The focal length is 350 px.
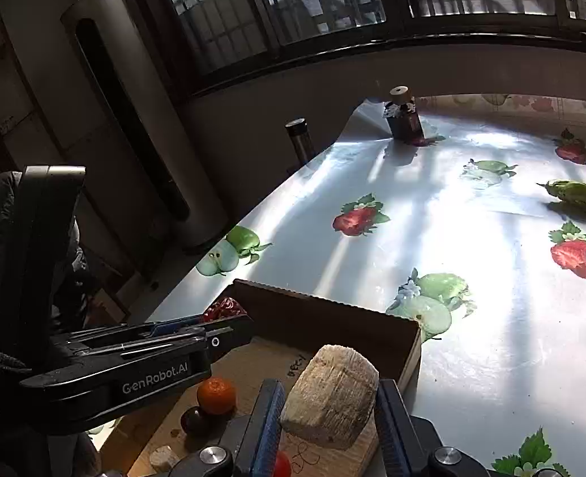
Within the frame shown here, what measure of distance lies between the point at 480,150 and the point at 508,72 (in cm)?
71.9

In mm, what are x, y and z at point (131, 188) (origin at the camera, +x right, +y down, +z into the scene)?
(-932, -315, 1849)

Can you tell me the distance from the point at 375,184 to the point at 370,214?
8.2 centimetres

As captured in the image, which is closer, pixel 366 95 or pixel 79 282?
pixel 79 282

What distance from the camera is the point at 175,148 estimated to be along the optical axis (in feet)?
6.067

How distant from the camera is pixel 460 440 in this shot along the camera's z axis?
184 millimetres

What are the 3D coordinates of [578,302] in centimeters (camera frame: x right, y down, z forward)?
(24.8, 4.4, 22.4)

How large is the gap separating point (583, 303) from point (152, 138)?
1.896m

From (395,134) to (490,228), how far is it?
0.318m

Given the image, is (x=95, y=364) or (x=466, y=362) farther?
(x=466, y=362)

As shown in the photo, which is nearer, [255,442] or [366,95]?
[255,442]

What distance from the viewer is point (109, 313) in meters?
1.222

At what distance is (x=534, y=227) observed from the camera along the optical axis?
0.314m

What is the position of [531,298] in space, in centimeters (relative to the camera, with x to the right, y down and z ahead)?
(20.8, 4.5, 25.0)

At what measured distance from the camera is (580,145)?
40.3 centimetres

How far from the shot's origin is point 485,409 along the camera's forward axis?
19.4 centimetres

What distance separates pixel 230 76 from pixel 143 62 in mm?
498

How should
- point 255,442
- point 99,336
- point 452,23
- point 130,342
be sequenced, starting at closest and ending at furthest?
1. point 255,442
2. point 130,342
3. point 99,336
4. point 452,23

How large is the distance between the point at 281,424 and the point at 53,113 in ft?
6.587

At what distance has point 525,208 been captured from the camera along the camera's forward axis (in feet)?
1.128

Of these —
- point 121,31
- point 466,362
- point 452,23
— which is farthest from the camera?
point 121,31

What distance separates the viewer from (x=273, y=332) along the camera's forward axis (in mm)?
324

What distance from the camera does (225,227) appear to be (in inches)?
85.57
